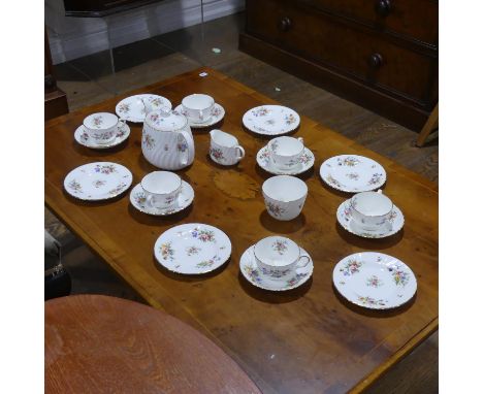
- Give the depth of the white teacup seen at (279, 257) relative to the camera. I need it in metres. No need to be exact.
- About 1.89 m
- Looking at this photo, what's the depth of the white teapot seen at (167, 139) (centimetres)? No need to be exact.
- About 210 cm
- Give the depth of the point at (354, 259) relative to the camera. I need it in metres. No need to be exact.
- About 1.91 m
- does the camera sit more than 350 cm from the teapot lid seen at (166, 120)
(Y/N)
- N
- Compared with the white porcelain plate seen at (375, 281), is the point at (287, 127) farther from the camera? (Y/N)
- Y
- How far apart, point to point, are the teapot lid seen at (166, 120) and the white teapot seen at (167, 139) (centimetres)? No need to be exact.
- About 6 cm
